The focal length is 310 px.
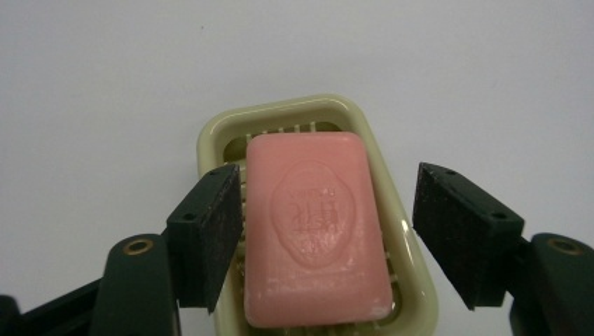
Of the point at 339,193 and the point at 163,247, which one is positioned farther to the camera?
the point at 339,193

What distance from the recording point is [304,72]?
208mm

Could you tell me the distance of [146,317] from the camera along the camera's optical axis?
0.157 feet

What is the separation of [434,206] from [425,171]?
1.1 cm

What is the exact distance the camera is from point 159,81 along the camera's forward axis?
0.203 meters

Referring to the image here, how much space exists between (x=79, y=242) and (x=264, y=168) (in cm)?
11.1

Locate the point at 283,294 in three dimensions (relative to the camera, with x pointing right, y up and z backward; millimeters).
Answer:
(-4, -41, -98)

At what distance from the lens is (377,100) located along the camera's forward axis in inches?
7.78

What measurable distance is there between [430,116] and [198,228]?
0.561ft

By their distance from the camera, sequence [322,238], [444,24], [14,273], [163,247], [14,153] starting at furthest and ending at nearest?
[444,24]
[14,153]
[14,273]
[322,238]
[163,247]

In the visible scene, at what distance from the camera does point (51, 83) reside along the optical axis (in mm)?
202

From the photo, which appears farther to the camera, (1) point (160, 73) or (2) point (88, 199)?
(1) point (160, 73)

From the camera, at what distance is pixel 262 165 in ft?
0.394

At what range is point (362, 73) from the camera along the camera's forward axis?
20.8cm

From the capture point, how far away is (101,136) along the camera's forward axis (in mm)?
183

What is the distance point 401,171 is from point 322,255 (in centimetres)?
9.2

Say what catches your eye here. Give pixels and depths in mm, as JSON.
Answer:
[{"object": "pale yellow-green soap dish", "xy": [297, 111], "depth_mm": 157}]

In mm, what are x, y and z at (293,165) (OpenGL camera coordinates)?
(-1, 1, -119)
